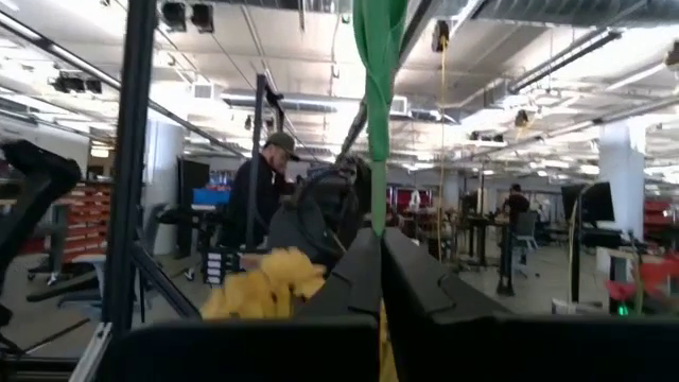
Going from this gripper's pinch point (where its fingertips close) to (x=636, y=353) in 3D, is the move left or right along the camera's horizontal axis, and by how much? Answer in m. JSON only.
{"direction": "right", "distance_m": 0.019}

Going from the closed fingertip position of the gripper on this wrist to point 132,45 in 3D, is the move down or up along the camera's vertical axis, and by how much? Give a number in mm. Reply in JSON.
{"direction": "up", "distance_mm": 264}

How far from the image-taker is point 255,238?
2.087m

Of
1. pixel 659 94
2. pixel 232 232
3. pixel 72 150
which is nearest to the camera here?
pixel 232 232

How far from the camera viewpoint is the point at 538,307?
3751 millimetres

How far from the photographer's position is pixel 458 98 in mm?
5023

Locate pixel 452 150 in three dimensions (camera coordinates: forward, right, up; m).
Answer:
(5.364, 1.779, 0.613)

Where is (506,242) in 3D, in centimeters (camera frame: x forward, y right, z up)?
(457.3, 224.1, -70.3)

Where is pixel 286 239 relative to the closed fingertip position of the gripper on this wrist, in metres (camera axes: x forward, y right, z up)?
(0.249, -0.063, -0.033)

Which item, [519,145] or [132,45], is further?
[519,145]

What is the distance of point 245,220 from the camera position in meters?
2.116

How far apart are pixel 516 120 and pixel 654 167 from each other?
176.6 cm

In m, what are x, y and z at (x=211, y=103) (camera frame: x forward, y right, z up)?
(5.050, -1.852, 1.262)

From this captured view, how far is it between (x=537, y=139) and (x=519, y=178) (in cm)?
64.1

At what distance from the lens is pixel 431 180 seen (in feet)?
17.344

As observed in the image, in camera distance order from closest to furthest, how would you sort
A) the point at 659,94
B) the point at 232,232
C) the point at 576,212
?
the point at 232,232, the point at 576,212, the point at 659,94

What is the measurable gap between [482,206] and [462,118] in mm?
1349

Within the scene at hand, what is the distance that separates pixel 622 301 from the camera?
2724mm

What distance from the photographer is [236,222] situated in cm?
212.8

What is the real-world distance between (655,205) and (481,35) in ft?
9.498

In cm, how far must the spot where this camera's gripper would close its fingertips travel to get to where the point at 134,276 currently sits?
58.6

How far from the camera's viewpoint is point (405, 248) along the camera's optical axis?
88mm

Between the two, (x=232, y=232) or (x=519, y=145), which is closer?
(x=232, y=232)

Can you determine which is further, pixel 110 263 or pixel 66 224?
pixel 66 224

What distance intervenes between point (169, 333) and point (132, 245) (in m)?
0.624

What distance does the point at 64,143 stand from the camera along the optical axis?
4.711 m

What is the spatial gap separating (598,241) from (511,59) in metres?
2.155
